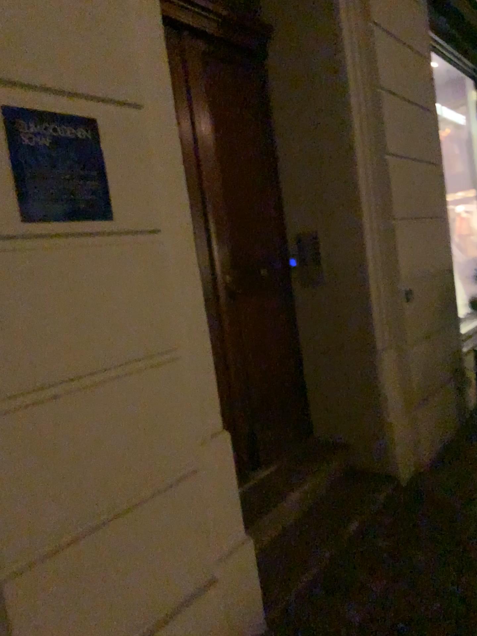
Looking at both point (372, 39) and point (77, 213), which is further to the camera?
point (372, 39)

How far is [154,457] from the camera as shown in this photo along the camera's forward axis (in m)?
1.60

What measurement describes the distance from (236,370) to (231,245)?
69 cm

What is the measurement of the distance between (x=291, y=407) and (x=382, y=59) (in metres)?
2.22

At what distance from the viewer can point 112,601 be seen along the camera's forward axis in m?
1.44

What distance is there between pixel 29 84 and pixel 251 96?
210 centimetres

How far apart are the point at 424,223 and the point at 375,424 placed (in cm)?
148

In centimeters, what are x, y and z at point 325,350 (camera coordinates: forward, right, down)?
(325, 54, 24)

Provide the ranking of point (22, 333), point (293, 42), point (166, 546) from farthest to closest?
point (293, 42) → point (166, 546) → point (22, 333)

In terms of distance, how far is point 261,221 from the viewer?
3223 millimetres

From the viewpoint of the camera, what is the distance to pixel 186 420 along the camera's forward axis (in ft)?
5.76

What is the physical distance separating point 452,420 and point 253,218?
6.78 ft

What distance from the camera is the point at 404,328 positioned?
335cm

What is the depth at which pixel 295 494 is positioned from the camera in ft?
8.96

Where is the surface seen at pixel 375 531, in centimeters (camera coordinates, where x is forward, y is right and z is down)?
(253, 65, 105)

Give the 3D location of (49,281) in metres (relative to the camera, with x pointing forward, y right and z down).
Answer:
(1.35, -0.48, -0.08)

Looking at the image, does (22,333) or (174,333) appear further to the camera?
(174,333)

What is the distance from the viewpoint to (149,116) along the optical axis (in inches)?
66.0

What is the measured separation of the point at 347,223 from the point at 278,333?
2.55 feet

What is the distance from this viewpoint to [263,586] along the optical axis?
2141 mm

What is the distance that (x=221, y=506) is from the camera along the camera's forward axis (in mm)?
1923

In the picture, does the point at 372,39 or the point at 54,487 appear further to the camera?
the point at 372,39

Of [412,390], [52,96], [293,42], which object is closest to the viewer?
[52,96]
